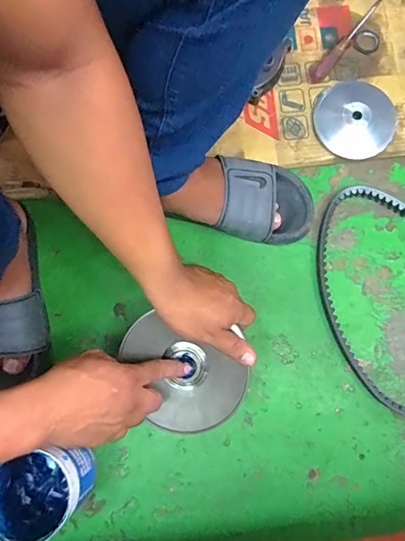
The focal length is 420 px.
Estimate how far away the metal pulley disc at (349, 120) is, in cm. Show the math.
Edges: (312, 120), (397, 120)
Real size ≈ 12.8 cm
Apparent size = 397 − 312 = 85 px
Depth = focal length × real size ÷ apparent size = 420 × 12.8 ÷ 85 = 63.2 cm
